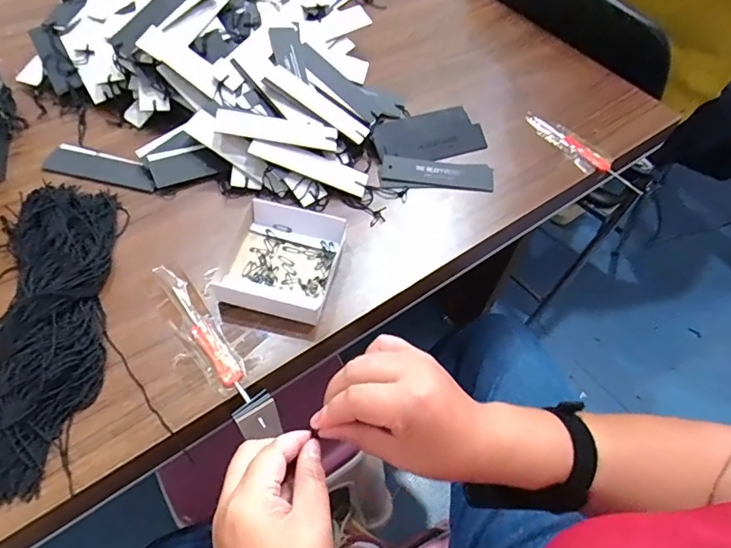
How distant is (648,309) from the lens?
1338mm

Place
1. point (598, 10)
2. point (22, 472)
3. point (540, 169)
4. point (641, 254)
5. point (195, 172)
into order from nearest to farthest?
point (22, 472), point (195, 172), point (540, 169), point (598, 10), point (641, 254)

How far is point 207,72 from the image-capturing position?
0.529 meters

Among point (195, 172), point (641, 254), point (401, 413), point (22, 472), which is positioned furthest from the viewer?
point (641, 254)

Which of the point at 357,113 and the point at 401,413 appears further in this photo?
the point at 357,113

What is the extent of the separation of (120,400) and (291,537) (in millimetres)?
193

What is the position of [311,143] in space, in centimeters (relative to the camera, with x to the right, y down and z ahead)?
(-5.8, -14.1, 51.4)

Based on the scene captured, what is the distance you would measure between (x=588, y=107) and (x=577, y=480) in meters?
0.594

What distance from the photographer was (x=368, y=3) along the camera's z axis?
2.399 ft

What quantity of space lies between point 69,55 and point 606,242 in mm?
1435

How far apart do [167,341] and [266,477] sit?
0.177 meters

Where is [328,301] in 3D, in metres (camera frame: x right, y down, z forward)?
(-0.034, 0.026, 0.439)

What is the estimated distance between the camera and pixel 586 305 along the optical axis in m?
1.403

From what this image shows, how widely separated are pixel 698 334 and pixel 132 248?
1448 millimetres

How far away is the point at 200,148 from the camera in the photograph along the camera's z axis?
0.511m

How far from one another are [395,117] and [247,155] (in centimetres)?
19.4

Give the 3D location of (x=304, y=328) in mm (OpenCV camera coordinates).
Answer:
(-54, 48, 423)

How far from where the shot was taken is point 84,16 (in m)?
0.607

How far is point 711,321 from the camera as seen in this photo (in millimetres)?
1330

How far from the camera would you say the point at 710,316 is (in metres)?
1.342

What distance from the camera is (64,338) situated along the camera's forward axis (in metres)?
0.377

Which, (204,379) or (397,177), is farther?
(397,177)

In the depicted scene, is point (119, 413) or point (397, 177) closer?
point (119, 413)
